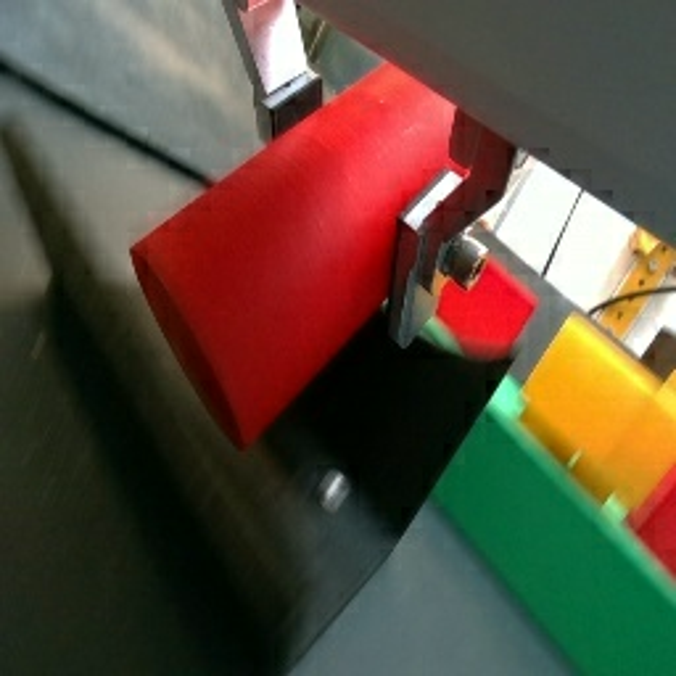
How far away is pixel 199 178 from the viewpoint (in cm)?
36.7

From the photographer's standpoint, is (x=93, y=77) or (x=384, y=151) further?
(x=93, y=77)

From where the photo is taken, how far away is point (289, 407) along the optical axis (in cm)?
16.7

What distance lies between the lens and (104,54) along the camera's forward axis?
29.0 cm

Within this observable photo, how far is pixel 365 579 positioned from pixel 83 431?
8.8cm

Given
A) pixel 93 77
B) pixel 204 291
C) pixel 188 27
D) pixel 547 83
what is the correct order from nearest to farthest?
pixel 547 83 → pixel 204 291 → pixel 93 77 → pixel 188 27

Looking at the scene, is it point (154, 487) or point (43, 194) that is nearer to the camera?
point (154, 487)

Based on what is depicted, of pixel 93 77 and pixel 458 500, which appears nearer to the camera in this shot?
pixel 458 500

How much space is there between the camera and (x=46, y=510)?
3.42 inches

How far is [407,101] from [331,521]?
10.1 centimetres

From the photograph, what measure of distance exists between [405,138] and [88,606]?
0.365 feet

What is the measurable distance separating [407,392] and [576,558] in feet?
0.36

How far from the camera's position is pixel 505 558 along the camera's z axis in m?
0.20

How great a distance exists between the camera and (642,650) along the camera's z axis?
17.6cm

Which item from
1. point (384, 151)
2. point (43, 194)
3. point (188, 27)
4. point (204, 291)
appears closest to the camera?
point (204, 291)

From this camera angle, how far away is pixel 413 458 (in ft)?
0.49

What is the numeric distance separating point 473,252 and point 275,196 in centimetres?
5.3

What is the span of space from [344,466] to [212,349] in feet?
0.28

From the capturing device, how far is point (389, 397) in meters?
0.15

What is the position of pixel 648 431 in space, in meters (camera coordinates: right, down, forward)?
(0.144, 0.032, 0.185)

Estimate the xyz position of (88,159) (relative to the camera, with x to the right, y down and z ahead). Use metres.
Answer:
(-0.141, -0.078, 0.237)

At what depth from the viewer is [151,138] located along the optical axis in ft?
1.05

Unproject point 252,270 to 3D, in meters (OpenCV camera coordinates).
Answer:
(-0.018, -0.011, 0.094)
